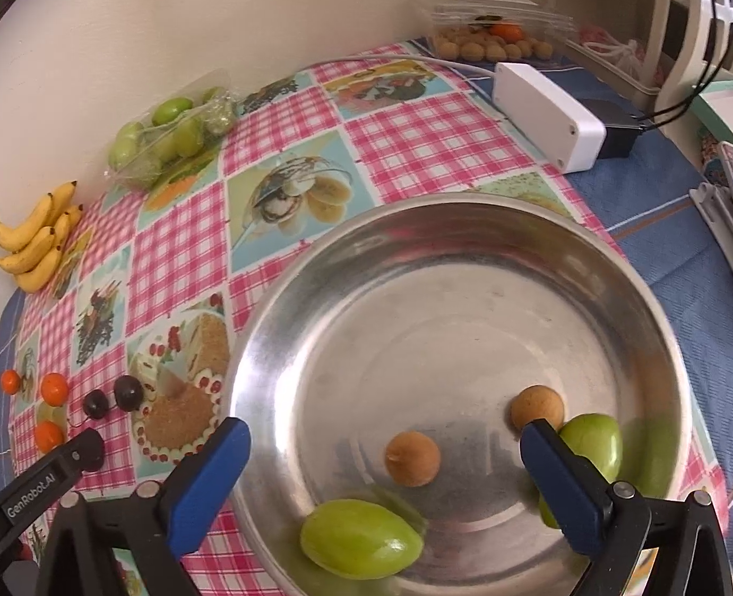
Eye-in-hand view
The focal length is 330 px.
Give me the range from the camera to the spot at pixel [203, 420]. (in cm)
approx. 18.1 centimetres
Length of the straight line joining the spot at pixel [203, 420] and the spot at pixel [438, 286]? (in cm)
approx. 16.9 centimetres
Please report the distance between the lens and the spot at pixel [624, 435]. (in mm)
approx. 119 millimetres
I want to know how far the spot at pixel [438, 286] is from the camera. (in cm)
approx. 18.2 centimetres
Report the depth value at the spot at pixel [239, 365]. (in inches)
approx. 6.1 inches
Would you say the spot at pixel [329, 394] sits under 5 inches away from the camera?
nope
